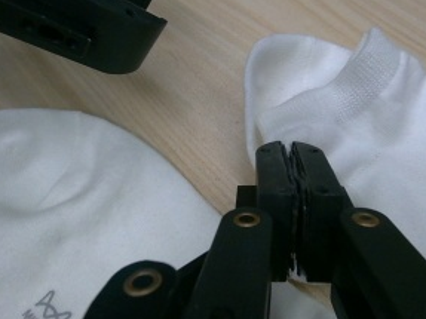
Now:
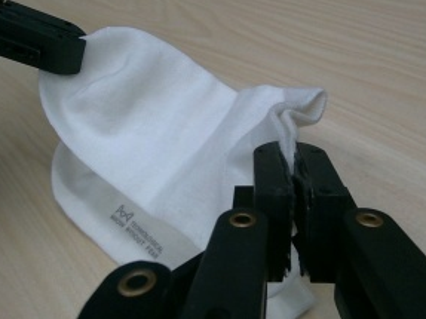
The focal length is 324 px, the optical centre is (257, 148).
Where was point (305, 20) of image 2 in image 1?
[401, 2]
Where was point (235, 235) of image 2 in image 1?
on the gripper
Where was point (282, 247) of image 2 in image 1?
on the gripper
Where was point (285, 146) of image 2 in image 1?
moved
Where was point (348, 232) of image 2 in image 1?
on the gripper
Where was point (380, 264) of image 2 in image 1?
on the gripper
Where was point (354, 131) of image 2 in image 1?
out of view
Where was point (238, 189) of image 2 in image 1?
on the gripper
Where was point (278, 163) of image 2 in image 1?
on the gripper
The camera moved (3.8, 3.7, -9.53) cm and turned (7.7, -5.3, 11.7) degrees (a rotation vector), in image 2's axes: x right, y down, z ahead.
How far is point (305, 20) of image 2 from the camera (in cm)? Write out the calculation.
Same point in image 1: (401, 2)
Lens distortion: small
Without the rotation = (401, 2) rotated by (-7.7, 5.3, -11.7) degrees = (401, 18)
Shift in x = 401 - 305 = 96 px
Pixels from centre = 401 - 257 = 144 px
Depth = (focal length * move right - pixels from centre * move ahead) / shift = (324 * 3.8 - 144 * (-9.53)) / 96 = (1231.2 - (-1372.32)) / 96 = 2603.52 / 96 = 27.1 cm
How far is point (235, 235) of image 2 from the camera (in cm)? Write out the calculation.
Same point in image 1: it moves with the camera, so can't triangulate
Depth ≈ 6.5 cm
